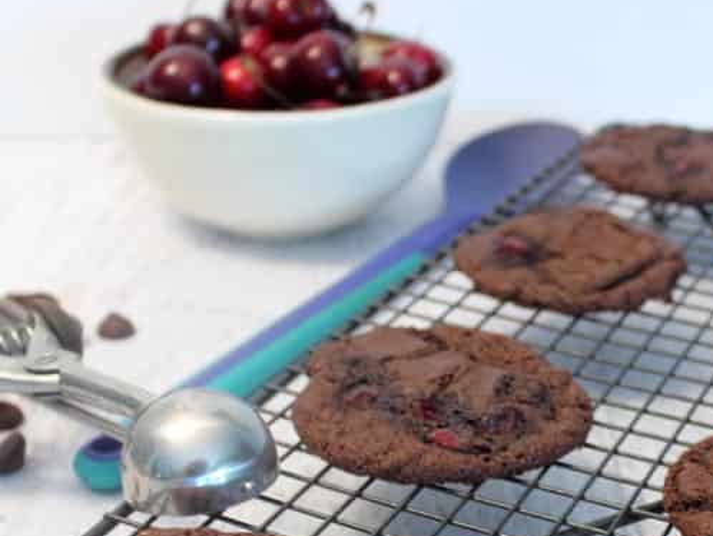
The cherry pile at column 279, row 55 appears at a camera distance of 30 inches.
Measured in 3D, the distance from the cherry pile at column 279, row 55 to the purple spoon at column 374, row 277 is 4 inches.
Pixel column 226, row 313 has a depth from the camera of 30 inches.
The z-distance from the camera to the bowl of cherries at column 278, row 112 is 31 inches.
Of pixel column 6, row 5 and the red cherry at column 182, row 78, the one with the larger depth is pixel column 6, row 5.
